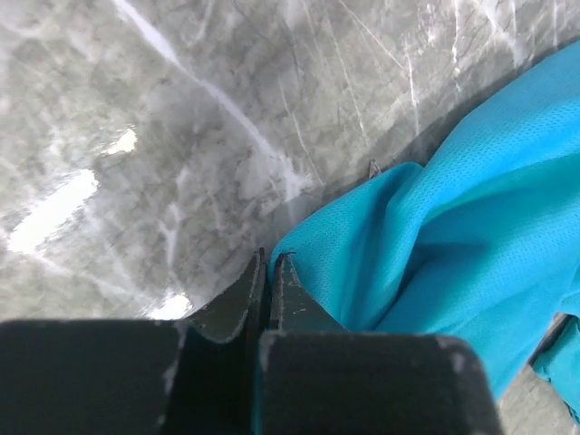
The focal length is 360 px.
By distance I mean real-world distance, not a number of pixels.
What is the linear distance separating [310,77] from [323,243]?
0.07 meters

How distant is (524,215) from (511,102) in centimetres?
4.8

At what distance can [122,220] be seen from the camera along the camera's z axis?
13.8 centimetres

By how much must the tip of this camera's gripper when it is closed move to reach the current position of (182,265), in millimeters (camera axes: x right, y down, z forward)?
(-39, 2, 2)

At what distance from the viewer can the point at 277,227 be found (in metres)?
0.16

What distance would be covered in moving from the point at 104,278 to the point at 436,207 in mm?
142

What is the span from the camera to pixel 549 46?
17.6 centimetres

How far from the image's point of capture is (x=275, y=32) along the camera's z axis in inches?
5.34

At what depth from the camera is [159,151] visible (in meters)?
0.14

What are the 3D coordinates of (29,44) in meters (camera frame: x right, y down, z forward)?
(-0.085, -0.057, 0.114)

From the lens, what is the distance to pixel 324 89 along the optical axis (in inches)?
5.82

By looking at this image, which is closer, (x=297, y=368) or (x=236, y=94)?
(x=297, y=368)

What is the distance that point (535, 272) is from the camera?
0.485 feet

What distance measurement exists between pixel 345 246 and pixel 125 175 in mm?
93

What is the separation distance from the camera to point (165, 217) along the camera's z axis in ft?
0.47

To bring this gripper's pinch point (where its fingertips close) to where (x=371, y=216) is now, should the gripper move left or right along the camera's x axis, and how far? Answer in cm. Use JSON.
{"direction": "right", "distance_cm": 4.2}

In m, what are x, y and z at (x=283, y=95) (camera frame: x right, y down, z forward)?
(-0.002, -0.050, 0.143)

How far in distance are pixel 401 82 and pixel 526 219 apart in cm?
7.9

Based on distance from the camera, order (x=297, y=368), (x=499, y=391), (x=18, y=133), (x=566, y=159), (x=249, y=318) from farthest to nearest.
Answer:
1. (x=499, y=391)
2. (x=566, y=159)
3. (x=18, y=133)
4. (x=249, y=318)
5. (x=297, y=368)

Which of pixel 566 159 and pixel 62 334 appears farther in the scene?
pixel 566 159

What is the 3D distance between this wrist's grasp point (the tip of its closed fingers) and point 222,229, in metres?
0.03

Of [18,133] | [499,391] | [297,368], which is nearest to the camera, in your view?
[297,368]

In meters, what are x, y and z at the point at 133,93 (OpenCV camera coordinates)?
(-0.056, -0.046, 0.127)

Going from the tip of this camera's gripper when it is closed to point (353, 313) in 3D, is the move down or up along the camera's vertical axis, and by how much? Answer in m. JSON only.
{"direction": "down", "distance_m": 0.025}

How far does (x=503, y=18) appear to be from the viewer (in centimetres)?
16.4

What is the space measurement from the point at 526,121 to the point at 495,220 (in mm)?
42

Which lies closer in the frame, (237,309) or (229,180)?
(237,309)
